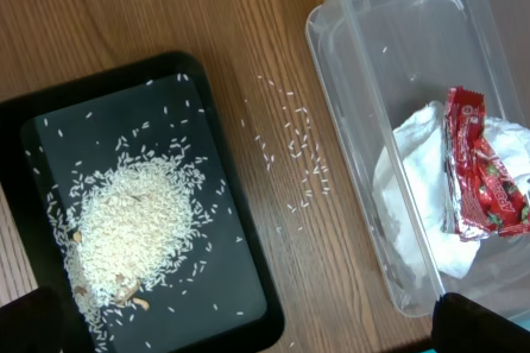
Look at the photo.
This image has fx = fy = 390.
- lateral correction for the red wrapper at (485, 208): right
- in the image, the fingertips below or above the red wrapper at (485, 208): below
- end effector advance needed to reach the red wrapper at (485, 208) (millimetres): 217
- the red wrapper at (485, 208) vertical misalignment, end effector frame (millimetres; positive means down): 104
